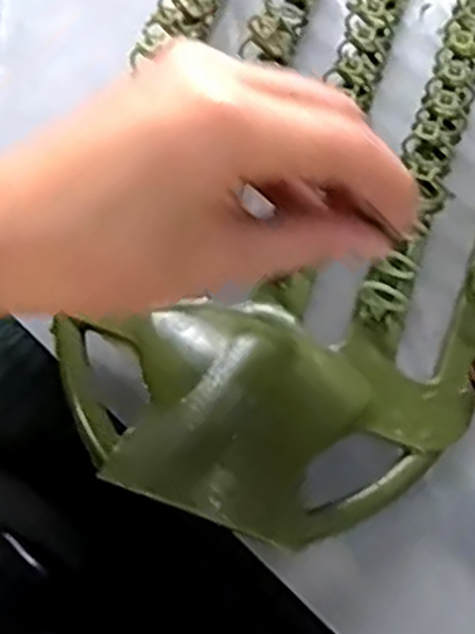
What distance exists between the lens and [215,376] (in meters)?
0.324

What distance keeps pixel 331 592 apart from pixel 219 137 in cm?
22.0

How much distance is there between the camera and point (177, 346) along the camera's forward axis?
333mm

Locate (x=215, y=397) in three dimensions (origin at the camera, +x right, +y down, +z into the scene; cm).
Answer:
(-0.7, 2.8, 32.0)

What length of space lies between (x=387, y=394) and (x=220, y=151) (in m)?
0.149

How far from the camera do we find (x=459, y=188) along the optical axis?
38.6 centimetres

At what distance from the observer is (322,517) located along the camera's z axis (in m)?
0.329

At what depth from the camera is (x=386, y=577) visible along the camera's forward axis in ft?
1.202

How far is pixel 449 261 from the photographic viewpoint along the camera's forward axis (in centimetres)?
38.2

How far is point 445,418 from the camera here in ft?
1.113

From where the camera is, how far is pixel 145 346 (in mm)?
336

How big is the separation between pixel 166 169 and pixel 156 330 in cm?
11.5

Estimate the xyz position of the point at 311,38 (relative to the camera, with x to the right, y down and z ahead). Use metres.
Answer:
(0.037, -0.142, 0.406)

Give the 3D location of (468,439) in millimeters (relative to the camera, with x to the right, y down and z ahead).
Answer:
(102, 52, 371)

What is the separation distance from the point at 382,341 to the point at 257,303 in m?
0.054

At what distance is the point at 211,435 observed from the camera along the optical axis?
0.313m
